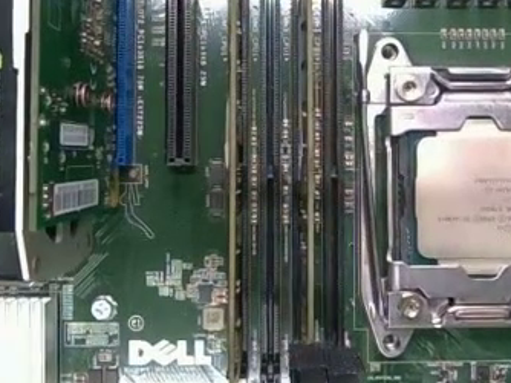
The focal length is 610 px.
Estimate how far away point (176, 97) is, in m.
0.193
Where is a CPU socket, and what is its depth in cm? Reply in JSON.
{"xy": [479, 235], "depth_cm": 19.1}
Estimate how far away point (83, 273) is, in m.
0.196
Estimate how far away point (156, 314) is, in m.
0.196
